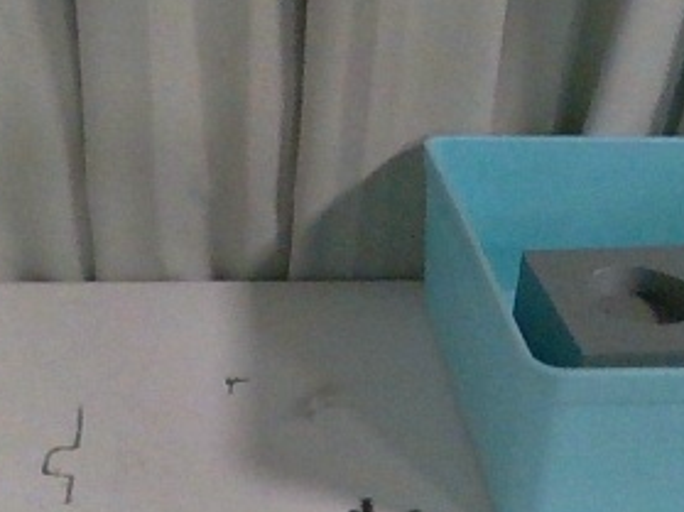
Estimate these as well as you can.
distance between the spot at (378, 172) and the spot at (324, 474) (cm)	19
the spot at (354, 160) depth estimate (cm)	57
less depth (the spot at (165, 469) vs the spot at (378, 172))	spot at (165, 469)
